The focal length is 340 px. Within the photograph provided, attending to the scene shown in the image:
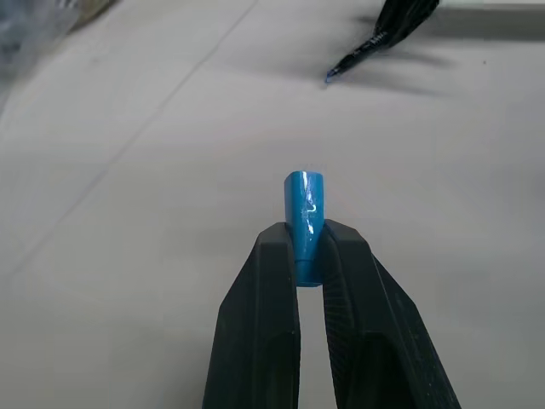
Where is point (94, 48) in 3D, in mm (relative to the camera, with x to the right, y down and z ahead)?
(-205, -181, 383)

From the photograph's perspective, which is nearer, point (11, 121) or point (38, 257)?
point (38, 257)

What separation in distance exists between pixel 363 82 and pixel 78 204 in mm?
231

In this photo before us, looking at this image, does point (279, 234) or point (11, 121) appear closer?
point (279, 234)

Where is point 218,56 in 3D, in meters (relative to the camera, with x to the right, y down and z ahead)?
(-0.054, -0.148, 0.331)

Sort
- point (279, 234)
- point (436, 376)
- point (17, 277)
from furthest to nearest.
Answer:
point (17, 277)
point (279, 234)
point (436, 376)

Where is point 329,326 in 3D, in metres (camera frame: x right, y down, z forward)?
(0.013, 0.028, 0.076)

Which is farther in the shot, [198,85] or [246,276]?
[198,85]

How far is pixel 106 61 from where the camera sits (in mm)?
359

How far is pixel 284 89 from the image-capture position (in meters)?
0.28

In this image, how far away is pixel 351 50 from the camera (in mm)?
295

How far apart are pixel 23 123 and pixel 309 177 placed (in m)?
0.33

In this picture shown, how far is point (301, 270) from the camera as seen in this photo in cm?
9.2

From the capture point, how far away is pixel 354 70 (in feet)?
0.91

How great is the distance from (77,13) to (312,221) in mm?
429

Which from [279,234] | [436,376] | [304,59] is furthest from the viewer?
[304,59]

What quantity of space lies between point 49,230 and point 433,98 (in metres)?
0.28

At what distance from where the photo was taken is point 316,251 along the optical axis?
0.09 meters

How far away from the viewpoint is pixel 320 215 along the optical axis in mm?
97

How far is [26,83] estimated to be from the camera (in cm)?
33.9

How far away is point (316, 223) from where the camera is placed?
96 millimetres

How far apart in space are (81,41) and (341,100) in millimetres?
323

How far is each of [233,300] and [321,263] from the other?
0.03 metres
